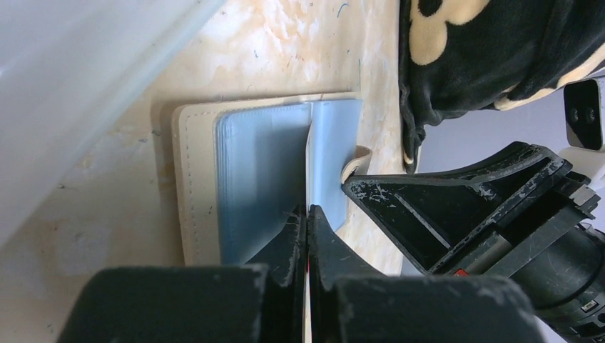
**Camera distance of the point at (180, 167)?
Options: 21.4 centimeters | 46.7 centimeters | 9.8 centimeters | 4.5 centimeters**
9.8 centimeters

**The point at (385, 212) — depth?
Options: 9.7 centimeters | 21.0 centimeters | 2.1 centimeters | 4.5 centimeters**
21.0 centimeters

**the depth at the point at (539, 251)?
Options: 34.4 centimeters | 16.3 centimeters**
16.3 centimeters

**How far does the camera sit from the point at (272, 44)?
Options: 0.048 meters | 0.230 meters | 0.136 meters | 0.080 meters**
0.136 meters

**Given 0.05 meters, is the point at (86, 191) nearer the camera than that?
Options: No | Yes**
No

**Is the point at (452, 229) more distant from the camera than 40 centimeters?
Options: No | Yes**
No

